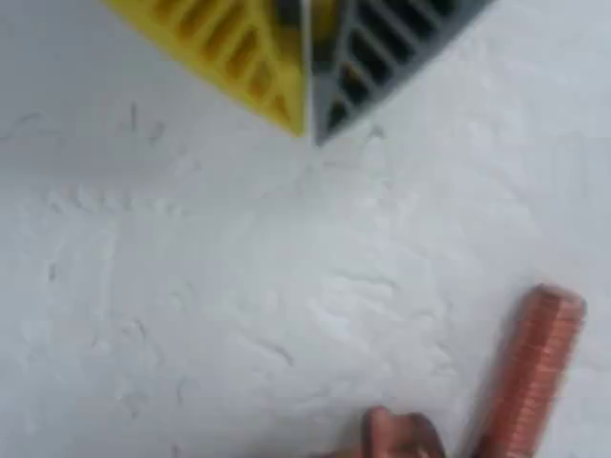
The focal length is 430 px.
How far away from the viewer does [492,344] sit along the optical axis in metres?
0.14

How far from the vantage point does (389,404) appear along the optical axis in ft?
0.46

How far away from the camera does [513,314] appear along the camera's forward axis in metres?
0.14

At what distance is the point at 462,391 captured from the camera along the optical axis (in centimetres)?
14.2

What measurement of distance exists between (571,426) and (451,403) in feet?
0.13

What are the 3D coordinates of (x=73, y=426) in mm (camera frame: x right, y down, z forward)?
(-68, 63, 135)

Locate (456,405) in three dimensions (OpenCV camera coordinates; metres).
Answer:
(0.052, 0.059, 0.141)

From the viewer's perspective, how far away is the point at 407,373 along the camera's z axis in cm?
14.3

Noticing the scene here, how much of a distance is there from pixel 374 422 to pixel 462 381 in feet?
0.11

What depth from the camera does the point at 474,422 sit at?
0.462 ft

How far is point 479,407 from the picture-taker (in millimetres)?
141

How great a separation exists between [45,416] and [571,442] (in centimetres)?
16.7

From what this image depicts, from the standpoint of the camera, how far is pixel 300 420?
0.14 m

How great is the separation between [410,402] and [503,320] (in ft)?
0.14
